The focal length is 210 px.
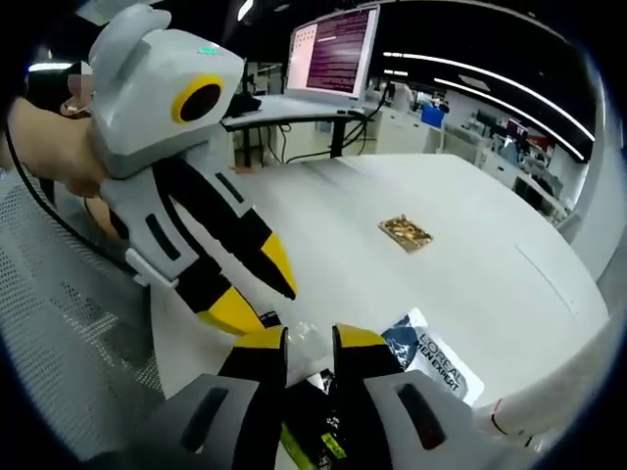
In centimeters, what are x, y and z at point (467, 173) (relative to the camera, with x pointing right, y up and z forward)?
(59.3, 23.5, 58.9)

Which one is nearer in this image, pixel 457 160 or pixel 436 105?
pixel 457 160

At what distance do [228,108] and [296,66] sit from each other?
1.164 ft

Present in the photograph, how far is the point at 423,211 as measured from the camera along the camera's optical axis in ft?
1.080

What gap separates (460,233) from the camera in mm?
286

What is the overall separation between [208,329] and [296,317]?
0.080m

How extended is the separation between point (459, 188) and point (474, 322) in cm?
43.2

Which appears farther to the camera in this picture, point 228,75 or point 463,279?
point 463,279

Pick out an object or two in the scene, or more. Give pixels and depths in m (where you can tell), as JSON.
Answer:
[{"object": "tall white tube", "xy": [550, 401]}, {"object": "small gold packet", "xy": [406, 233], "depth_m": 0.274}]

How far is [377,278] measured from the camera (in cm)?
21.0

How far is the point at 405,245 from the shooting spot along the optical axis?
255 millimetres

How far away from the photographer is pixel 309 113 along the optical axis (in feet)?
1.005

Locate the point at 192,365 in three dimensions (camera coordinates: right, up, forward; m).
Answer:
(-0.095, -0.105, 0.124)

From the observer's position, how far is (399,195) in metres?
0.365

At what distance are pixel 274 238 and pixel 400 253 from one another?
0.557 ft

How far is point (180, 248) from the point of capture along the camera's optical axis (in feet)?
0.302

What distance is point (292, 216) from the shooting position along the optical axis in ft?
0.939

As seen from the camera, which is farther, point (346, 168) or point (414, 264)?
point (346, 168)
